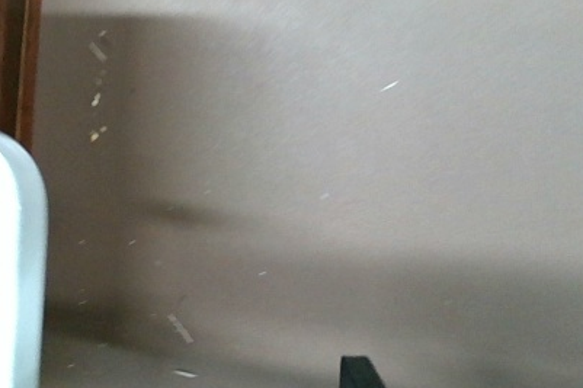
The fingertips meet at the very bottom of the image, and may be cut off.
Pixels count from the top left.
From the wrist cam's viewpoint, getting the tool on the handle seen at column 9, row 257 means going up.
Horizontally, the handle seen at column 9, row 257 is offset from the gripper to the left.
